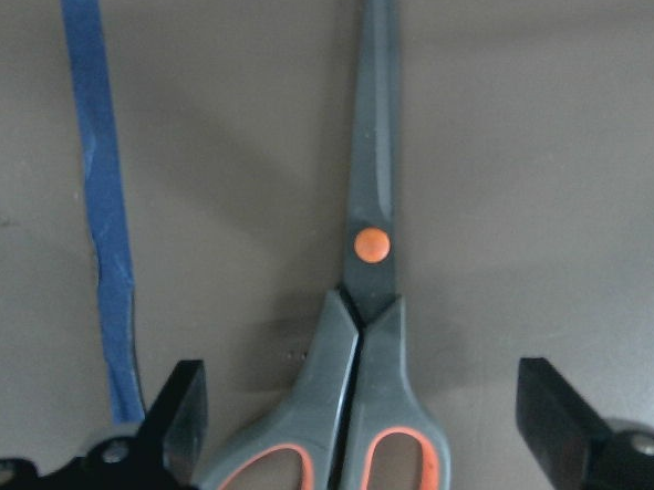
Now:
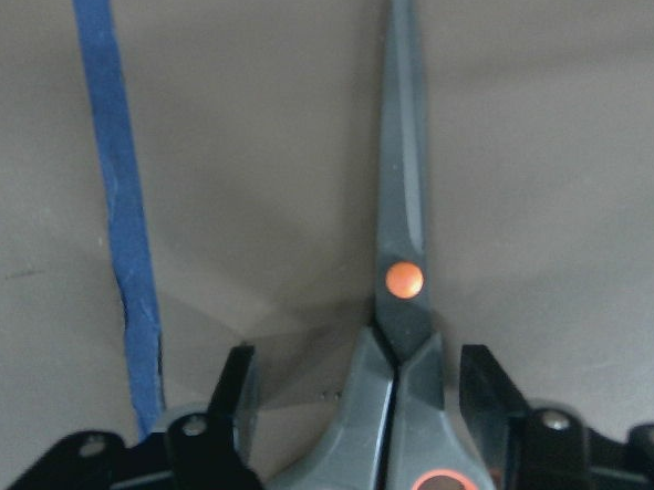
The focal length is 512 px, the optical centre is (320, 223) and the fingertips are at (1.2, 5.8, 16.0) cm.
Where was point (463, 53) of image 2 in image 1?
[438, 26]
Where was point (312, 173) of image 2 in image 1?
[288, 137]
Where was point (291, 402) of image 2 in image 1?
[258, 363]
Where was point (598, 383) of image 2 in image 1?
[552, 351]
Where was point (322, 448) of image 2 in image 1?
[287, 404]
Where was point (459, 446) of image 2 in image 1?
[418, 404]
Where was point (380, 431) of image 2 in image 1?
[343, 389]
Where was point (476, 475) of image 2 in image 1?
[432, 432]
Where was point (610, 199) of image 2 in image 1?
[571, 176]
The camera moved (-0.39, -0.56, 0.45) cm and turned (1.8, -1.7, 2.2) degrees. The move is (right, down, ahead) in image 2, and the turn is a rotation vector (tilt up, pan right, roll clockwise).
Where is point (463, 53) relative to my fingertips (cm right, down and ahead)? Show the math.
Same point in image 1: (438, 26)
Lens distortion: small
Corrected for the turn = (438, 26) rotated by (-1.8, 1.7, -2.2) degrees = (445, 38)
Disparity in x = 445 - 463 = -18 px
Pixels from centre = 445 - 320 = 125 px
Depth = (focal length * move right - pixels from centre * move ahead) / disparity = (512 * (-0.39) - 125 * 0.45) / (-18) = (-199.68 - 56.25) / (-18) = -255.93 / (-18) = 14.2 cm
Right of the camera = (x - centre x) * depth / focal length = (463 - 320) * 14.2 / 512 = 4.0 cm
Down from the camera = (y - centre y) * depth / focal length = (53 - 223) * 14.2 / 512 = -4.7 cm
Offset = (right, down, depth) - fingertips = (4.0, -4.7, 14.2) - (1.2, 5.8, 16.0) = (2.8, -10.5, -1.8) cm
Is that point where the fingertips would close? no
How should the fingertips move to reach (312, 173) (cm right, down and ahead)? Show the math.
Same point in image 1: (288, 137)
Lens distortion: small
Corrected for the turn = (288, 137) rotated by (-1.8, 1.7, -2.2) degrees = (300, 155)
Disparity in y = 155 - 173 = -18 px
Pixels from centre = 155 - 223 = -68 px
Depth = (focal length * move down - pixels from centre * move ahead) / disparity = (512 * (-0.56) - (-68) * 0.45) / (-18) = (-286.72 - (-30.6)) / (-18) = -256.12 / (-18) = 14.2 cm
Right of the camera = (x - centre x) * depth / focal length = (312 - 320) * 14.2 / 512 = -0.2 cm
Down from the camera = (y - centre y) * depth / focal length = (173 - 223) * 14.2 / 512 = -1.4 cm
Offset = (right, down, depth) - fingertips = (-0.2, -1.4, 14.2) - (1.2, 5.8, 16.0) = (-1.4, -7.2, -1.8) cm
Is that point where the fingertips would close? no
